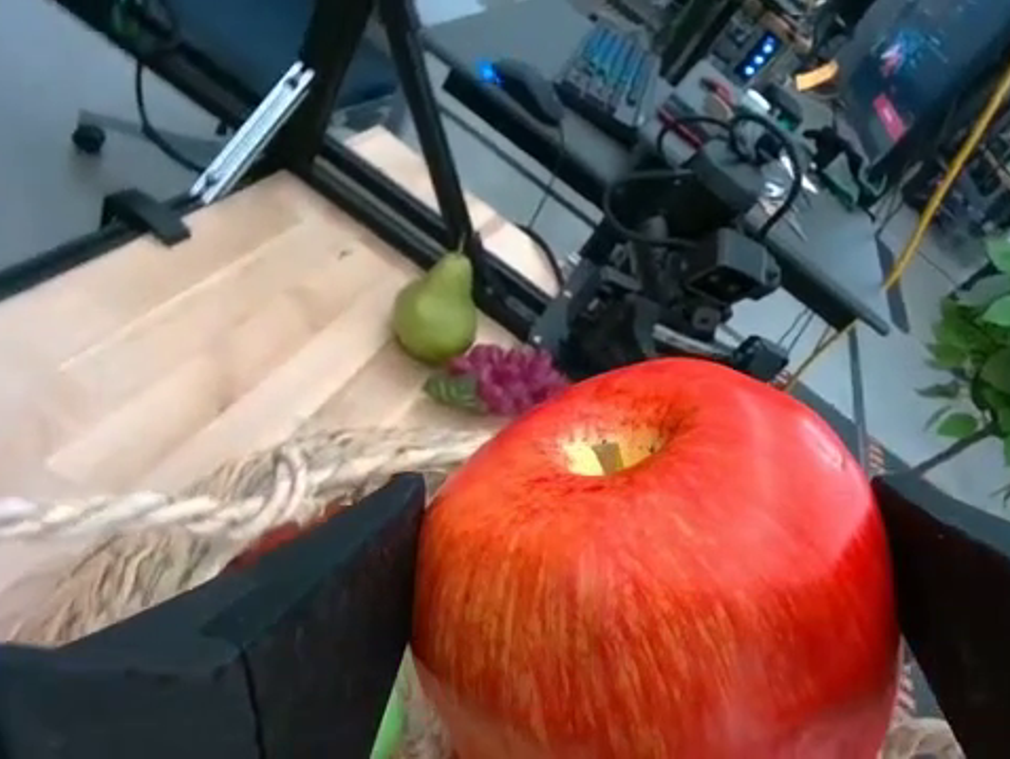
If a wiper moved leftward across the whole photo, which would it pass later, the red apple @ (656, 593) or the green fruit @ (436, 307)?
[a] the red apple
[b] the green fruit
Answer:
b
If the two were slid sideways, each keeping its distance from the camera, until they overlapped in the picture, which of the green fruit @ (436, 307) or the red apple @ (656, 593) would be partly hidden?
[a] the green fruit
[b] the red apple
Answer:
a
